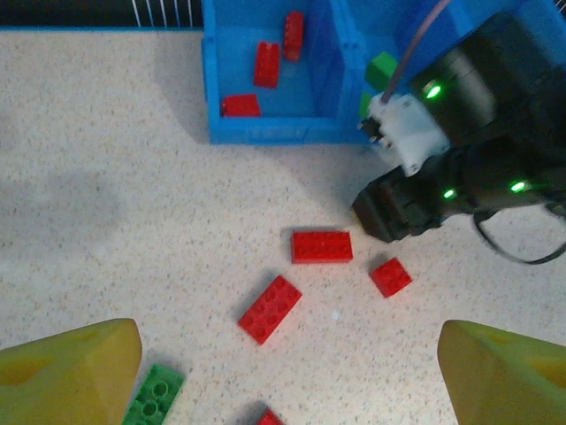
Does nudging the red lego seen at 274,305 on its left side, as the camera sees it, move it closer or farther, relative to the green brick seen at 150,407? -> Farther
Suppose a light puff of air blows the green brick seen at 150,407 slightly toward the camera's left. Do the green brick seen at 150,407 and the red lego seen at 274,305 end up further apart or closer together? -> Further apart
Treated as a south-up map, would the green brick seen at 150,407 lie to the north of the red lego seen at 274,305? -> Yes
